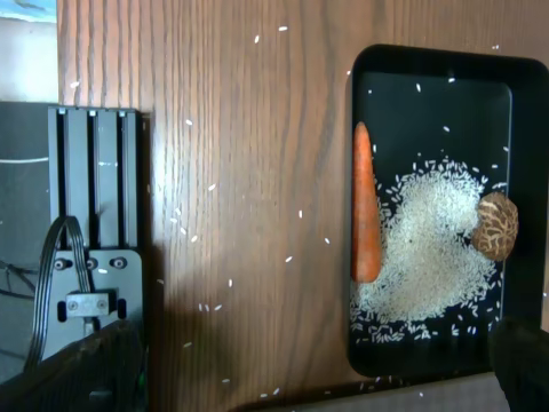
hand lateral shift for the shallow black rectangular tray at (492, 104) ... Right 16.7 cm.
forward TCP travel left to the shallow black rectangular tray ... 28.8 cm.
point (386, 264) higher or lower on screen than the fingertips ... Higher.
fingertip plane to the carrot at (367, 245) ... 19.3 cm.
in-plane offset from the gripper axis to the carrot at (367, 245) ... Right 4.3 cm, down 9.3 cm.
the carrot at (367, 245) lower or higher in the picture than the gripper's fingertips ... Higher.
